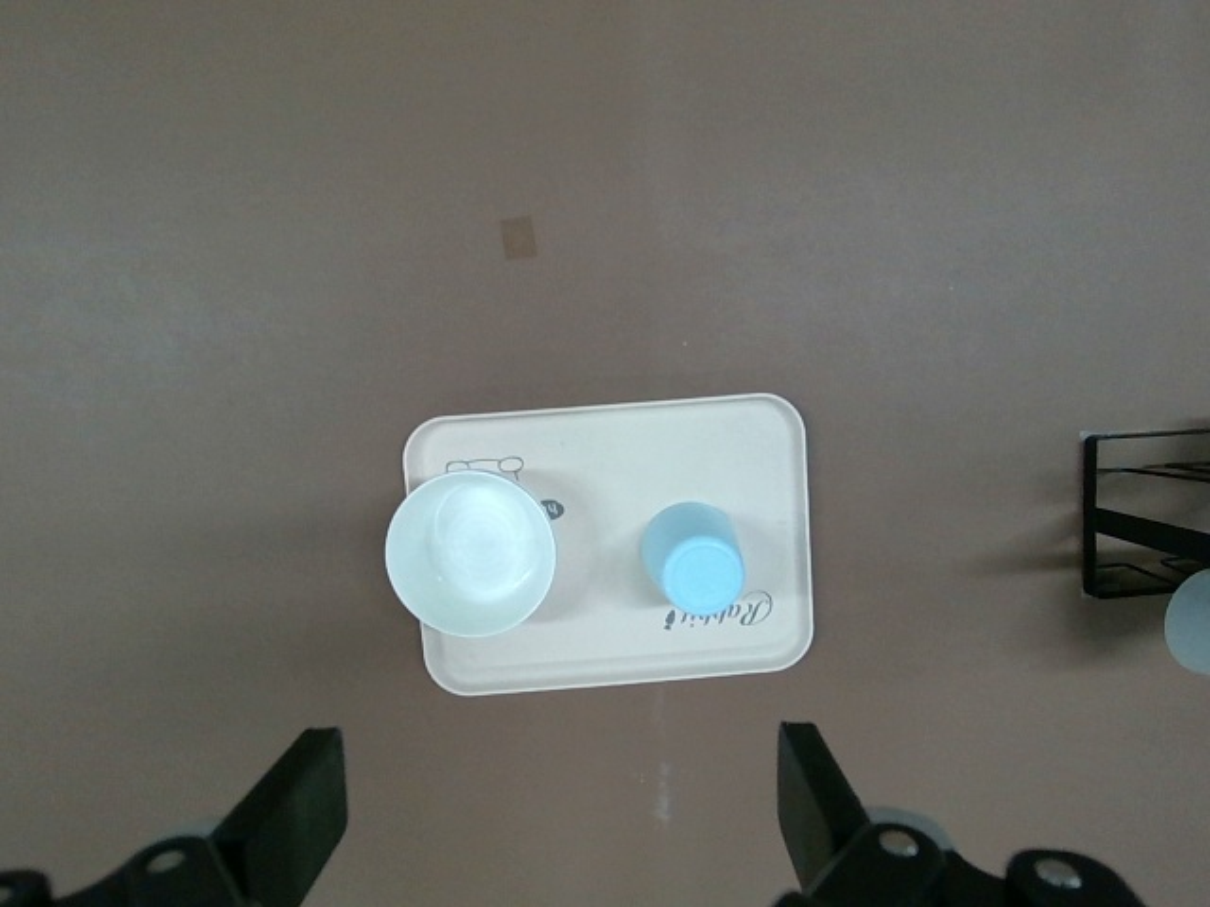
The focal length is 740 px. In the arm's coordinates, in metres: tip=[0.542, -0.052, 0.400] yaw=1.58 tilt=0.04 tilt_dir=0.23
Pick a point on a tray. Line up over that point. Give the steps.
Tray: at (602, 467)
Going straight down, the gripper lands at: (593, 476)
Offset right in the image: about 0.007 m
Offset up in the image: about 0.006 m
Image right, in the arm's axes = (cos(yaw), sin(yaw)) = (cos(1.58), sin(1.58)) = (-0.009, 1.000)
Image up, in the arm's axes = (-sin(yaw), cos(yaw)) = (-1.000, -0.009)
Move = offset right * image right + offset up * image up = 0.007 * (-0.009, 1.000) + 0.006 * (-1.000, -0.009) = (-0.006, 0.007) m
Goal = tip + move = (0.542, -0.052) + (-0.006, 0.007) = (0.536, -0.045) m
Length of the move = sqrt((-0.006)^2 + 0.007^2) = 0.009 m
Lined up to begin with (within 0.02 m)? 0.009 < 0.02, so yes
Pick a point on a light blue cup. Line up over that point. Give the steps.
Light blue cup: at (691, 548)
Going straight down, the gripper lands at: (593, 476)
Offset right in the image: about 0.066 m
Offset up in the image: about -0.038 m
Image right, in the arm's axes = (cos(yaw), sin(yaw)) = (cos(1.58), sin(1.58)) = (-0.009, 1.000)
Image up, in the arm's axes = (-sin(yaw), cos(yaw)) = (-1.000, -0.009)
Move = offset right * image right + offset up * image up = 0.066 * (-0.009, 1.000) + (-0.038) * (-1.000, -0.009) = (0.037, 0.066) m
Goal = tip + move = (0.542, -0.052) + (0.037, 0.066) = (0.579, 0.014) m
Length of the move = sqrt(0.037^2 + 0.066^2) = 0.076 m
Lined up to begin with (within 0.02 m)? 0.076 >= 0.02, so no
